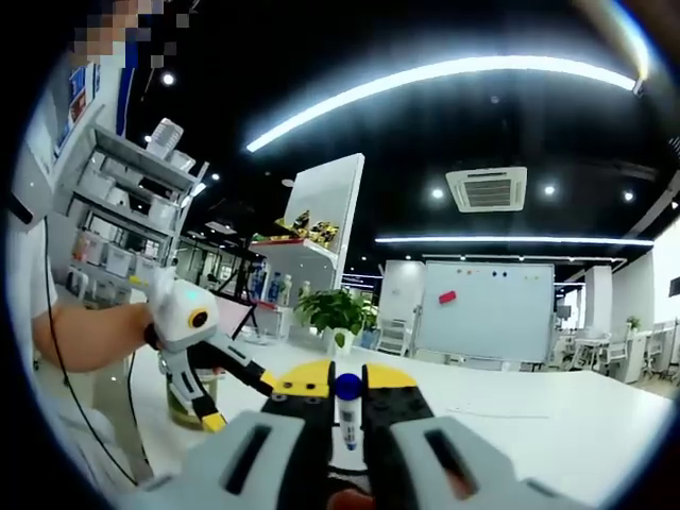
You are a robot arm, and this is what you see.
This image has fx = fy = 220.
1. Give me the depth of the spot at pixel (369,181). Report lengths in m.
3.452 m
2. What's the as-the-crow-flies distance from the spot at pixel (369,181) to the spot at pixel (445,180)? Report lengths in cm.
120.6 cm
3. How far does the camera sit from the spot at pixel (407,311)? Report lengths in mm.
4971 mm
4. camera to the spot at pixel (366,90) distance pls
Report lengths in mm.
1487 mm
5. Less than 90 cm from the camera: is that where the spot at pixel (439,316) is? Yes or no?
no
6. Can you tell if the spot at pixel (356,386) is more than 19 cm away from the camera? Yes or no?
no
